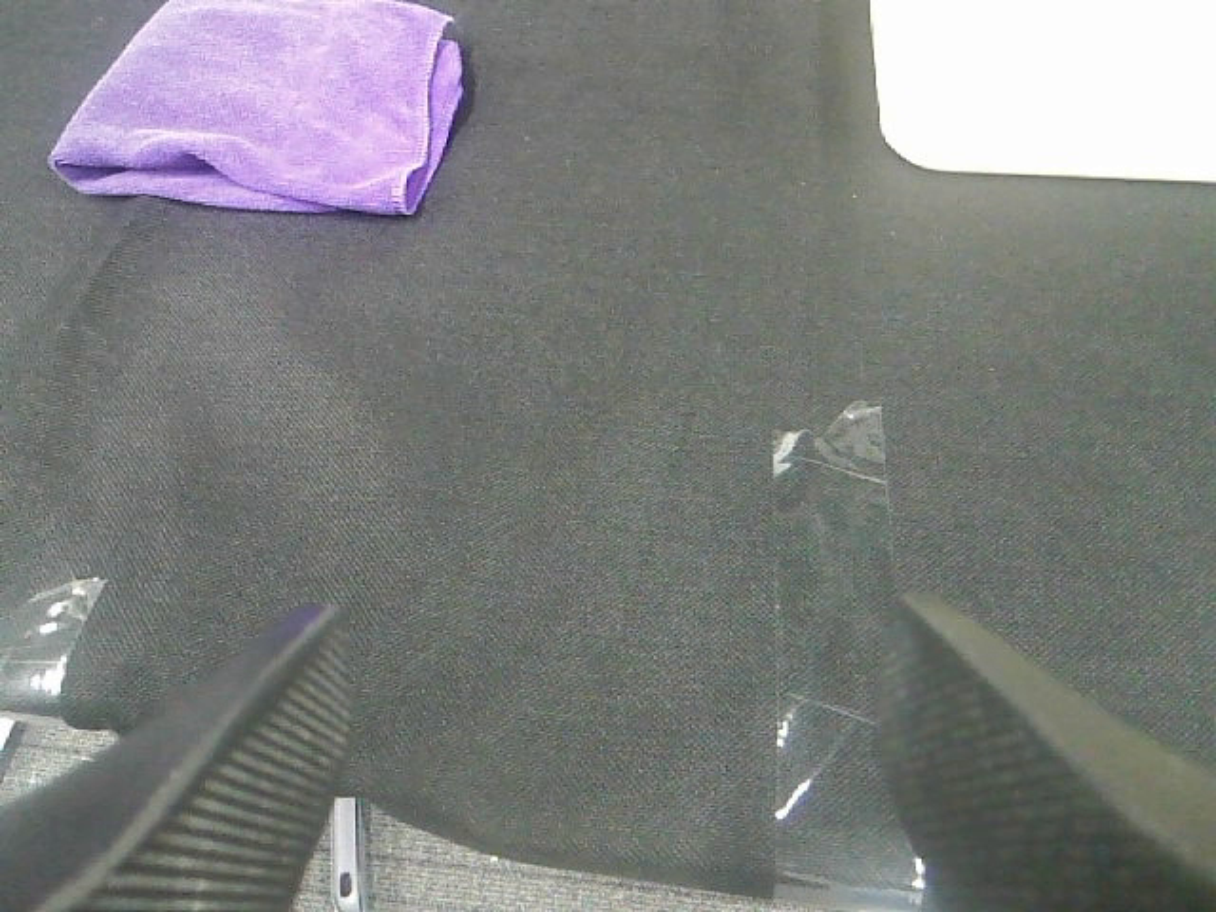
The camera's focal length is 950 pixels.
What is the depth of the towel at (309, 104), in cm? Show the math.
Real size ≈ 18.1 cm
Endpoints: (85, 100), (454, 108)
Size in the image = √((454 − 85)² + (108 − 100)²) = 369 px
Depth = focal length × real size / size in the image = 950 × 18.1 / 369 = 46.6 cm
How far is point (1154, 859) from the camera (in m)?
0.066
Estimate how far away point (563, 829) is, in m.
0.302
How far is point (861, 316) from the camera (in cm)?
40.6
